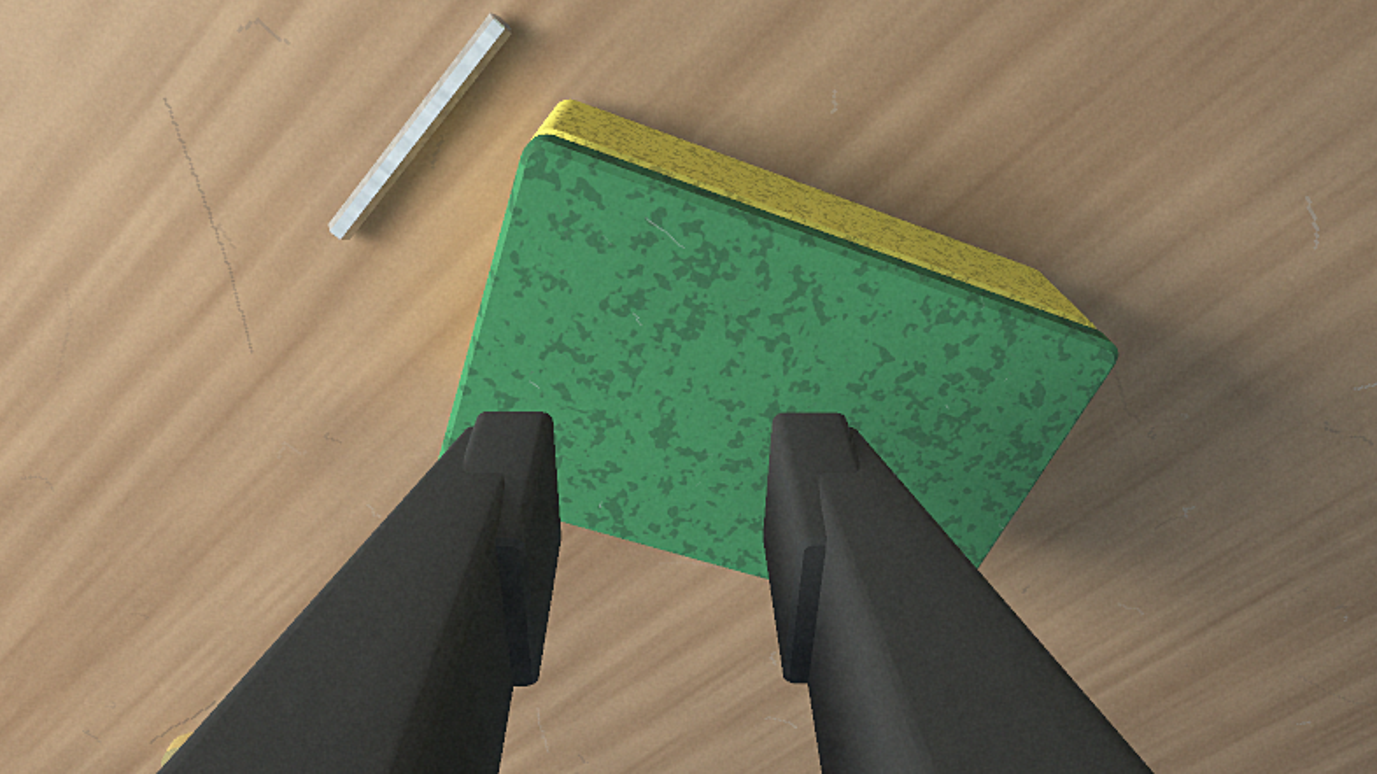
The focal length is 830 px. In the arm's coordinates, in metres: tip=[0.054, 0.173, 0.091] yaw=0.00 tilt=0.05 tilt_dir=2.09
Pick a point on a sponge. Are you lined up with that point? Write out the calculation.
Sponge: at (750, 324)
Where the gripper would land: (668, 355)
Gap right in the image ~ 0.012 m
Gap up in the image ~ 0.005 m
Image right, in the arm's axes = (cos(yaw), sin(yaw)) = (cos(0.00), sin(0.00)) = (1.000, 0.000)
Image up, in the arm's axes = (-sin(yaw), cos(yaw)) = (0.000, 1.000)
Move = gap right * image right + gap up * image up = 0.012 * (1.000, 0.000) + 0.005 * (0.000, 1.000) = (0.012, 0.005) m
New position = tip + move = (0.054, 0.173) + (0.012, 0.005) = (0.066, 0.178) m
Distance to move = sqrt(0.012**2 + 0.005**2) = 0.013 m
Lined up (within 0.02 m)? 0.013 < 0.02, so yes
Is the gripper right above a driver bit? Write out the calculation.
Driver bit: at (421, 125)
Where the gripper would land: (668, 355)
Gap right in the image ~ -0.039 m
Gap up in the image ~ 0.026 m
Image right, in the arm's axes = (cos(yaw), sin(yaw)) = (cos(0.00), sin(0.00)) = (1.000, 0.000)
Image up, in the arm's axes = (-sin(yaw), cos(yaw)) = (0.000, 1.000)
Move = gap right * image right + gap up * image up = -0.039 * (1.000, 0.000) + 0.026 * (0.000, 1.000) = (-0.039, 0.026) m
New position = tip + move = (0.054, 0.173) + (-0.039, 0.026) = (0.015, 0.199) m
Distance to move = sqrt((-0.039)**2 + 0.026**2) = 0.047 m
Lined up (within 0.02 m)? 0.047 >= 0.02, so no
